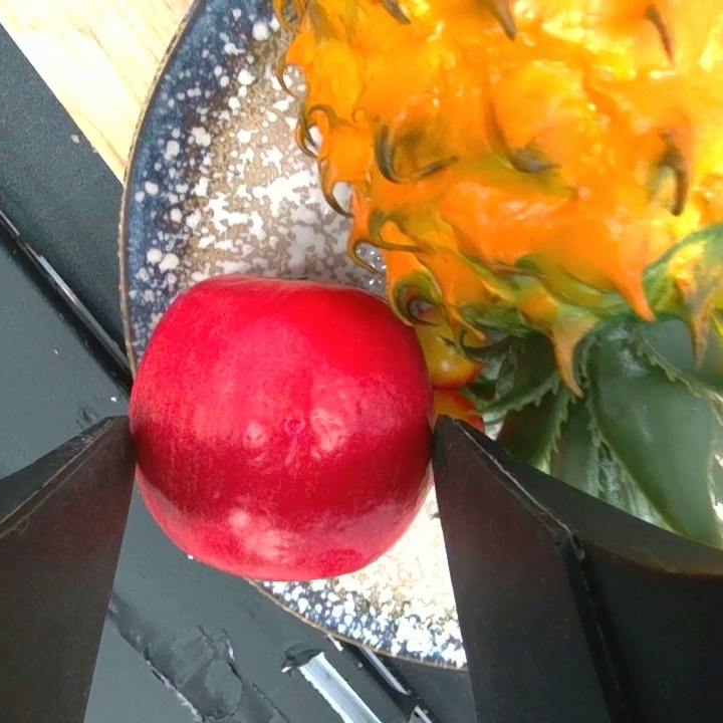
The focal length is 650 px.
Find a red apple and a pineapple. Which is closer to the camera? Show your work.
Red apple: at (280, 407), depth ≈ 12.8 cm
Pineapple: at (552, 136), depth ≈ 9.2 cm
Comparison: 9.2 < 12.8
Closer to the camera: pineapple
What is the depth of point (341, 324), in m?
0.136
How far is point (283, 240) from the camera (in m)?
0.191
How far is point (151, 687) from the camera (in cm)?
24.6
